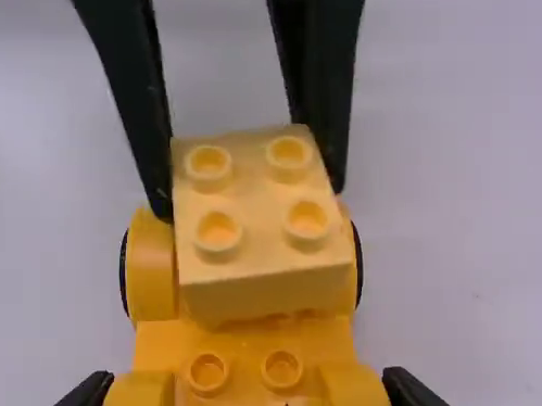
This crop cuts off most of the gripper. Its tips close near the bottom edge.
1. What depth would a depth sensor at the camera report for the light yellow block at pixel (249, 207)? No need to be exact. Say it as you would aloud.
Nine centimetres.
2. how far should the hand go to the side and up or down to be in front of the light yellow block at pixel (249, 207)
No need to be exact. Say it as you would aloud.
Zero centimetres to the left and four centimetres up.
